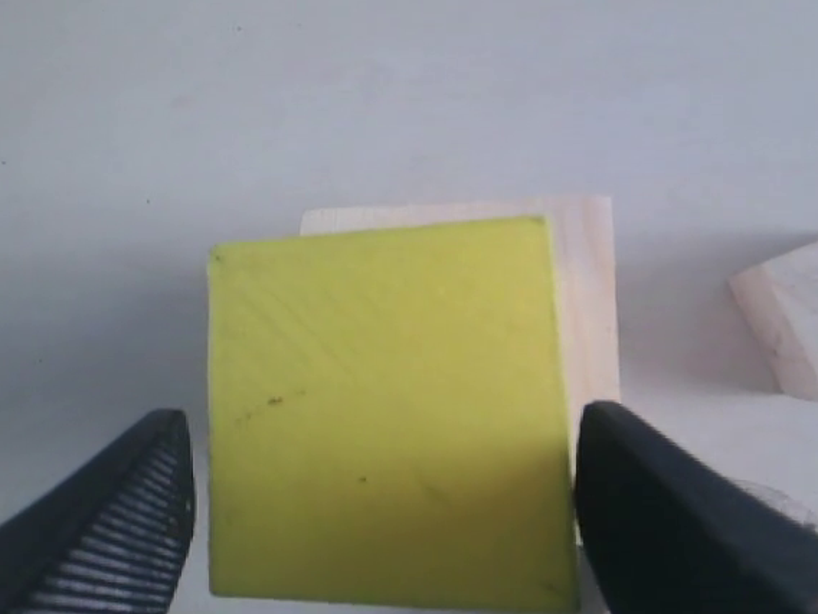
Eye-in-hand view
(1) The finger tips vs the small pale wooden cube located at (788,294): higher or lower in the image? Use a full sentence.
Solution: In the image, the finger tips appear lower than the small pale wooden cube located at (788,294).
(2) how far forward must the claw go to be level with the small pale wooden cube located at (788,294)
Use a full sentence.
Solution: The gripper's remaining advance to be level with the small pale wooden cube located at (788,294) is 7.4 centimeters.
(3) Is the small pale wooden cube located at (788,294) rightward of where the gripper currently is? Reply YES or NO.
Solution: YES
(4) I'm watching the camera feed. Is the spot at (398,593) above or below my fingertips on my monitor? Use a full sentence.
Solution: In the picture, the spot at (398,593) is below the fingertips.
